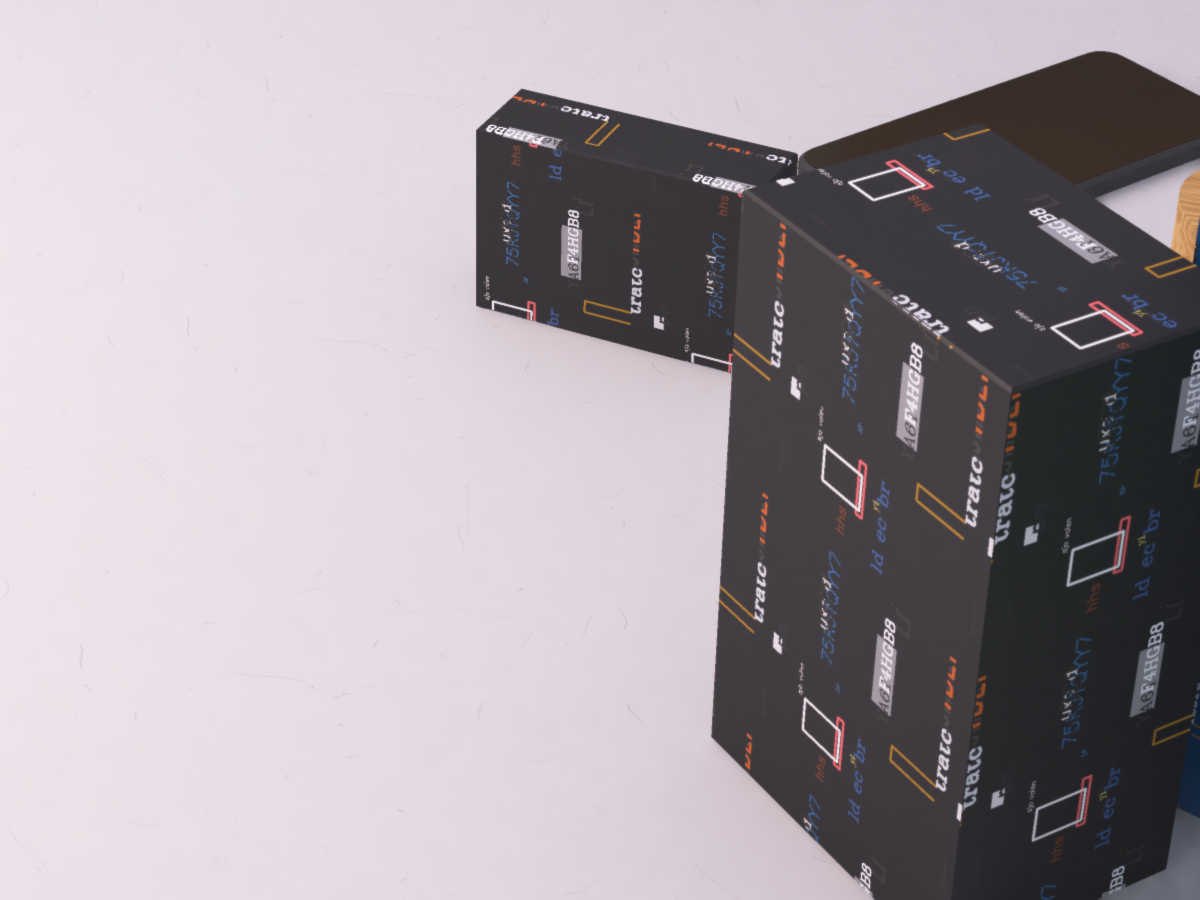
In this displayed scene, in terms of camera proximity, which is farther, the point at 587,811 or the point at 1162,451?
the point at 587,811

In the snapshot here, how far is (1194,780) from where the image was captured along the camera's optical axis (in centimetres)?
72.5

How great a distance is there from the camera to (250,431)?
0.863 metres

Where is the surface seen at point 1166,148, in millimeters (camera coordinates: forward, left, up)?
(1006, -191, 102)

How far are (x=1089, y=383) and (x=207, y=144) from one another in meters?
0.473

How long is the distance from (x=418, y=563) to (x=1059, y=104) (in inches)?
13.32

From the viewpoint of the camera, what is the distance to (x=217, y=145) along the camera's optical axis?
1009 mm

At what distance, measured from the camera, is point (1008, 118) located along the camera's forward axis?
1.021 metres

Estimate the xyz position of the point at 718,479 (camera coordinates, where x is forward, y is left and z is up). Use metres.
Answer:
(0.848, -0.034, -0.008)

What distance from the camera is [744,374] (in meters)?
0.686

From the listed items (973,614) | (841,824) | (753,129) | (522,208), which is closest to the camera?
(973,614)

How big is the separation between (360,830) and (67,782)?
0.245ft

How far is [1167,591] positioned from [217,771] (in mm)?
238

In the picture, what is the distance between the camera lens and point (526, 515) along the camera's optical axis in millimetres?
831

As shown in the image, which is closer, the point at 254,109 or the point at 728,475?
the point at 728,475

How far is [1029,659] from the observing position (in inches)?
25.31

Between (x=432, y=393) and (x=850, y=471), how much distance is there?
249 mm

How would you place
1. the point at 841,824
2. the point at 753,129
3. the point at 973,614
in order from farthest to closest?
the point at 753,129, the point at 841,824, the point at 973,614

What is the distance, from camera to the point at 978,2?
44.01 inches

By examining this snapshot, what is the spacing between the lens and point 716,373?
2.938 feet

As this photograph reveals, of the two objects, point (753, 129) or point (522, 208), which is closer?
point (522, 208)

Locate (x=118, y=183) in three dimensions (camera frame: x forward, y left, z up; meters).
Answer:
(0.985, 0.159, 0.088)

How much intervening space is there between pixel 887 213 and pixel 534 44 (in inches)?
17.43
